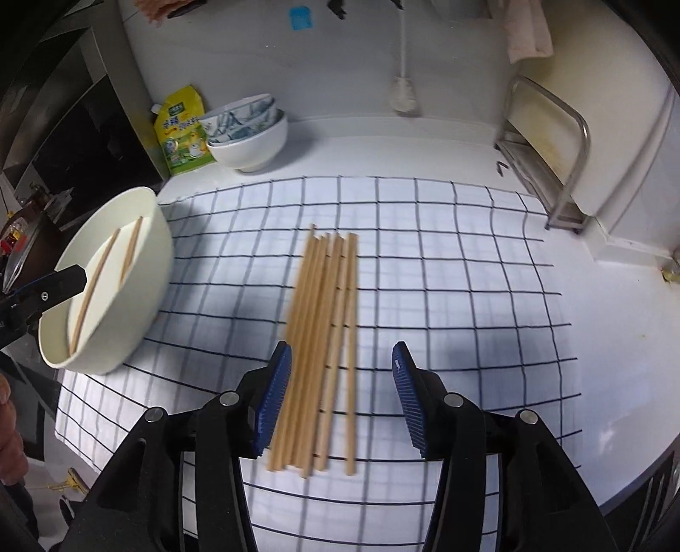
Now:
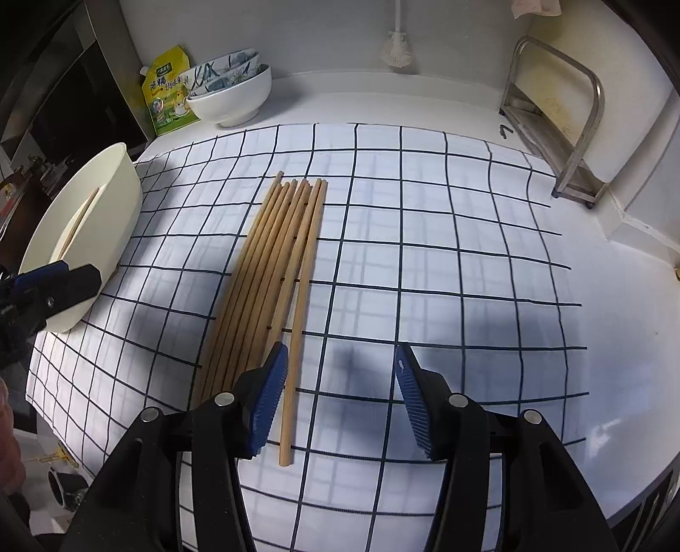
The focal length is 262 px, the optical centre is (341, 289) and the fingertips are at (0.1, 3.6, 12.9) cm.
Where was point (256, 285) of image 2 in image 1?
[310, 332]
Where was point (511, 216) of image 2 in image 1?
[511, 255]
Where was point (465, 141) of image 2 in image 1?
[470, 190]
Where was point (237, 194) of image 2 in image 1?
[275, 246]
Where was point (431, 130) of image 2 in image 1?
[441, 181]
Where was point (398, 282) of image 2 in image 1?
[426, 323]
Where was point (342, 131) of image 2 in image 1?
[364, 184]
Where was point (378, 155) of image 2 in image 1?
[398, 207]
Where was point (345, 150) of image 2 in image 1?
[368, 203]
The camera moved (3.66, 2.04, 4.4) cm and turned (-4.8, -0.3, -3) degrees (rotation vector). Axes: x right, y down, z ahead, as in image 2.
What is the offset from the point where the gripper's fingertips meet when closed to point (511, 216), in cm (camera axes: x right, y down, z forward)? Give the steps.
Same point in image 1: (511, 255)
Lens distortion: too large to triangulate
Estimated depth: about 20.6 cm
Right of the camera: about 16.4 cm
Down from the camera: about -7.0 cm
From the fingertips = (right, down, depth) - fingertips = (16.4, -7.0, 20.6) - (0.1, 3.6, 12.9) = (16.3, -10.6, 7.7) cm
Between the fingers? no
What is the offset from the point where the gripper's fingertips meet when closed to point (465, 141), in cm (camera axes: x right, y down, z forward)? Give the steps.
Same point in image 1: (470, 190)
Lens distortion: too large to triangulate
Estimated depth: about 21.6 cm
Right of the camera: about 12.7 cm
Down from the camera: about -15.3 cm
From the fingertips = (right, down, depth) - fingertips = (12.7, -15.3, 21.6) - (0.1, 3.6, 12.9) = (12.6, -18.9, 8.7) cm
Between the fingers? no
